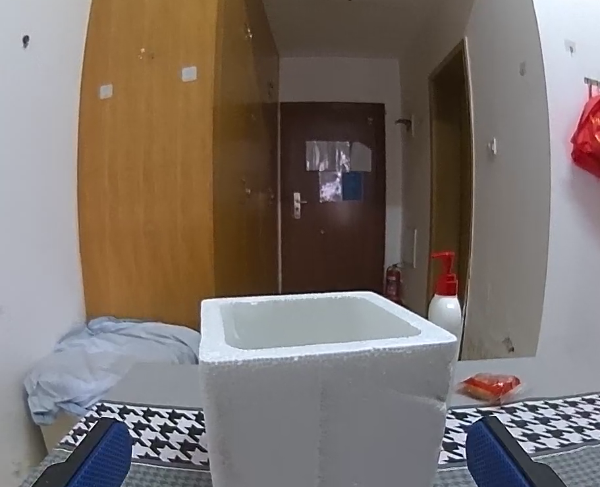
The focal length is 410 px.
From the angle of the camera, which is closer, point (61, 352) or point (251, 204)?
point (61, 352)

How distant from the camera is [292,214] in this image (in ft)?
13.112

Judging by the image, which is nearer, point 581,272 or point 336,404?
point 336,404

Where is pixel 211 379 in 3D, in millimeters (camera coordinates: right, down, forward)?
(-53, 80, 228)

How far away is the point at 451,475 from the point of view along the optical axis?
327 millimetres

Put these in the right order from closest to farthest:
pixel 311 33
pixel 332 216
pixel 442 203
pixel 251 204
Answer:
pixel 251 204, pixel 442 203, pixel 311 33, pixel 332 216

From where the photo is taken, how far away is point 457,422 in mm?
427

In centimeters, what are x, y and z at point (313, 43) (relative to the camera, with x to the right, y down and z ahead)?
(13.1, -192.2, 354.7)

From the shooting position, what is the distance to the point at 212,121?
145.2 cm

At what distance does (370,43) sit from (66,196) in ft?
10.095

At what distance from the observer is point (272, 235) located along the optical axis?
138.13 inches

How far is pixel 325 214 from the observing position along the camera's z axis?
3.985 m

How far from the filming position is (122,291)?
4.998 ft

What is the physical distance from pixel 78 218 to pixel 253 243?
116.3 centimetres

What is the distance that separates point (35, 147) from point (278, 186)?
288.7cm

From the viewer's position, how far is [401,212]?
12.951 ft

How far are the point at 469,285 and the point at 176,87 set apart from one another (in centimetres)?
181.3

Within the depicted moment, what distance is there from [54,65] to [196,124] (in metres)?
0.635

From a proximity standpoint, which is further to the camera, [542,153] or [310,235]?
[310,235]

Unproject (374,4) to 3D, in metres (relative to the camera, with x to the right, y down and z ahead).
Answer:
(0.548, -1.822, 2.638)

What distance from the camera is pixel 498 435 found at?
0.088 m

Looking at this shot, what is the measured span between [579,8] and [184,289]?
6.799ft

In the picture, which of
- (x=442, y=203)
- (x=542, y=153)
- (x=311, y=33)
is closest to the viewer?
(x=542, y=153)
